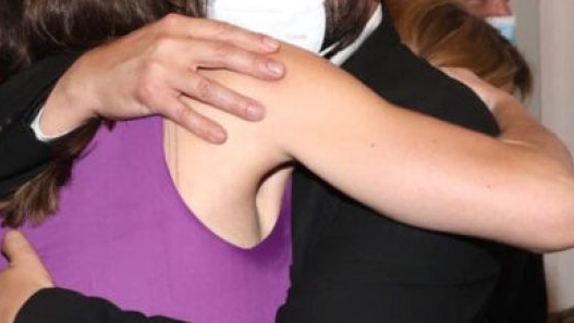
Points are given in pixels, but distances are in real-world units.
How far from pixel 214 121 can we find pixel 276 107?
0.15 feet

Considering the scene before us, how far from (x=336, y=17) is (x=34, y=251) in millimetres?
378

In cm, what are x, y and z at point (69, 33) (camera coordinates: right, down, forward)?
(-18, -11, 139)

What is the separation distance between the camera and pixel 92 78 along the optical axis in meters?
1.31

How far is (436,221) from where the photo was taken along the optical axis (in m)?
1.25

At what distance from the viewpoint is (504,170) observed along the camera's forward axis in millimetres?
1266

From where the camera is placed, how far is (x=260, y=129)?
1.24m

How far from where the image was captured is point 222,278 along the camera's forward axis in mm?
1275

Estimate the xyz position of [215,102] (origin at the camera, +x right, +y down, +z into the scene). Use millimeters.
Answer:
(-53, -43, 1234)

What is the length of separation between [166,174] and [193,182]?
0.08 feet

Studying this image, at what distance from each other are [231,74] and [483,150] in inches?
7.8

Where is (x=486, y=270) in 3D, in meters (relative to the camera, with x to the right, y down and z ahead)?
(0.16, 0.09, 1.37)

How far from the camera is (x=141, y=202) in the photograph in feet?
4.16

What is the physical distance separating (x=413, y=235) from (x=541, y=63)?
354 cm

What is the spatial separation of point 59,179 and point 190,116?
0.15 metres

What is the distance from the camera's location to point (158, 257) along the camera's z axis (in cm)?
127

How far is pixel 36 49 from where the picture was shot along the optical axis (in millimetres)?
1404

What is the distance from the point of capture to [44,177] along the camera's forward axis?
135 cm
